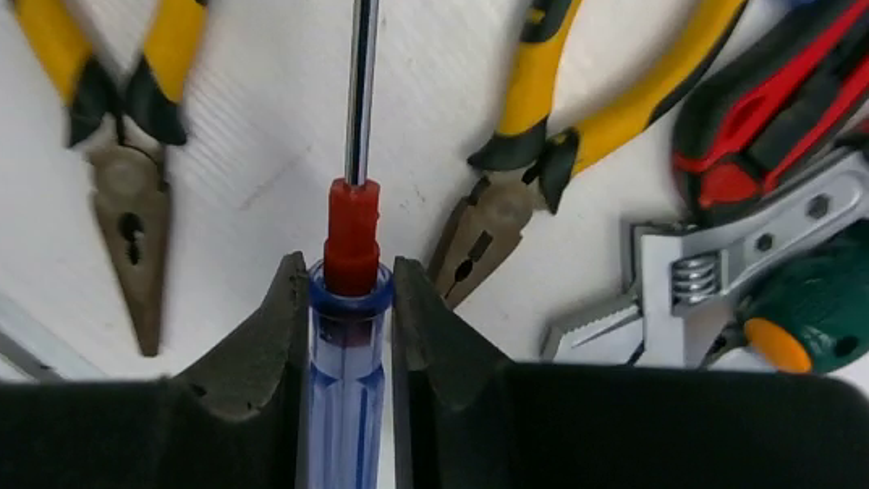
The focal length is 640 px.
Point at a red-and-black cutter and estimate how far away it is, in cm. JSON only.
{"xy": [763, 114], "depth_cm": 18.8}
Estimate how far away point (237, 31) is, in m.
0.180
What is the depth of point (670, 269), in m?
0.204
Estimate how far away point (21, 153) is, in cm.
18.3
